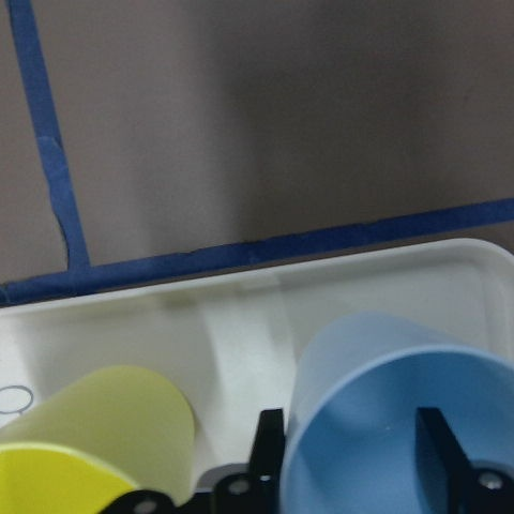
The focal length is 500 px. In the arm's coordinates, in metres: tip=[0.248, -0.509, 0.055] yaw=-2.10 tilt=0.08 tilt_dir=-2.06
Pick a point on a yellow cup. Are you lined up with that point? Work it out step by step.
Yellow cup: at (85, 439)
Where the gripper would land: (338, 399)
Gap right in the image: about -0.076 m
Gap up in the image: about 0.013 m (measured in the arm's xy plane; from this camera angle, the point appears below the landing spot)
Image right, in the arm's axes = (cos(yaw), sin(yaw)) = (cos(-2.10), sin(-2.10)) = (-0.505, -0.863)
Image up, in the arm's axes = (-sin(yaw), cos(yaw)) = (0.863, -0.505)
Move = gap right * image right + gap up * image up = -0.076 * (-0.505, -0.863) + 0.013 * (0.863, -0.505) = (0.050, 0.059) m
New position = tip + move = (0.248, -0.509) + (0.050, 0.059) = (0.298, -0.450) m
Distance to move = sqrt(0.050^2 + 0.059^2) = 0.077 m
Lined up (within 0.02 m)? 0.077 >= 0.02, so no
